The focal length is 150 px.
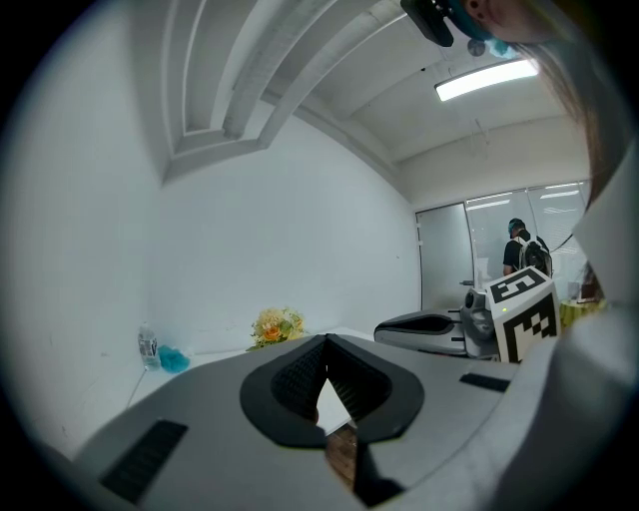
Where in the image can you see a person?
(521, 253)

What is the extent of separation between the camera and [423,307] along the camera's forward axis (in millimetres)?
1914

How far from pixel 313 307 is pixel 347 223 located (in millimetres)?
694

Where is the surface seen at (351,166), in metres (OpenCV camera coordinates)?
(0.307, -0.862, 1.301)

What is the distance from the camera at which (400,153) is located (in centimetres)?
198.2

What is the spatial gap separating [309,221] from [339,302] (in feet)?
1.995

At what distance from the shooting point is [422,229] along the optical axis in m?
2.008

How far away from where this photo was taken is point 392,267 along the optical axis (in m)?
1.526

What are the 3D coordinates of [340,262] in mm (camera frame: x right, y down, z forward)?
(154, 50, 1085)

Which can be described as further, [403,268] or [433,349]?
[403,268]

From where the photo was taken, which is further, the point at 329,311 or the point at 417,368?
the point at 329,311

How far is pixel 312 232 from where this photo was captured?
96.3 centimetres

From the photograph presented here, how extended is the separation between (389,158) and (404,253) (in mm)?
1567

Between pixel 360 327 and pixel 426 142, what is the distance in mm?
2689

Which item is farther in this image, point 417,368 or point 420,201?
point 420,201

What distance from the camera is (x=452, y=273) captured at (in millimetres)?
1670

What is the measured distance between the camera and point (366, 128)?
1.696m

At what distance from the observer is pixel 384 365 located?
2.39 inches
